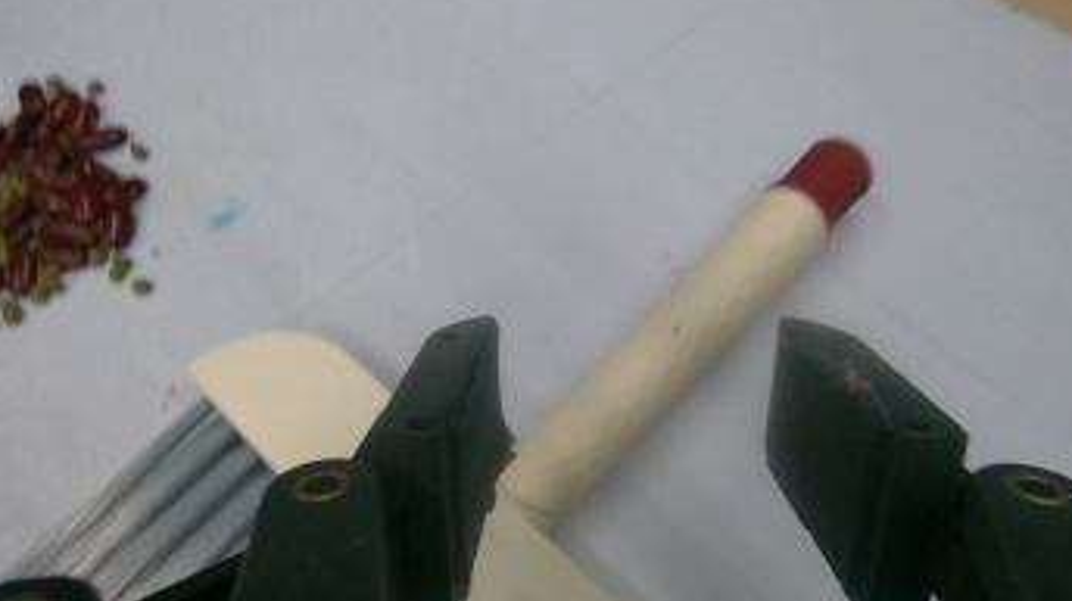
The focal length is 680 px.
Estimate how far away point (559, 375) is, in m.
0.189
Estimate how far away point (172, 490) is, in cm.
15.8
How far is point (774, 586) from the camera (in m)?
0.165
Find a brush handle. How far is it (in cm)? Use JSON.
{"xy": [687, 344], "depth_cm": 17.1}
